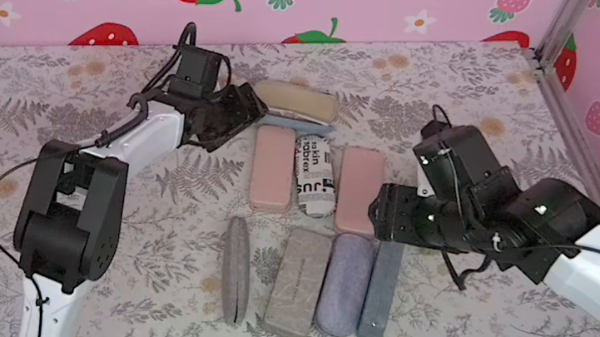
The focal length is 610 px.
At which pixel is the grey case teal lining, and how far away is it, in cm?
(292, 296), 87.8 cm
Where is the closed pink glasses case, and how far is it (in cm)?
(273, 157), 106.2 cm
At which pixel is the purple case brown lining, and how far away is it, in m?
(349, 273), 0.903 m
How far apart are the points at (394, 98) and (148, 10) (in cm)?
50.7
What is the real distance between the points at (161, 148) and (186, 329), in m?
0.303
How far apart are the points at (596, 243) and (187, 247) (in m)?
0.604
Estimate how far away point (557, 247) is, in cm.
49.9
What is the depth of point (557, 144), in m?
1.106
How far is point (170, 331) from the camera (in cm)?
88.4
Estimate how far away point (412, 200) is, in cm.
69.7
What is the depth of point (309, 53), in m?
1.237
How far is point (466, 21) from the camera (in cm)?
121.9
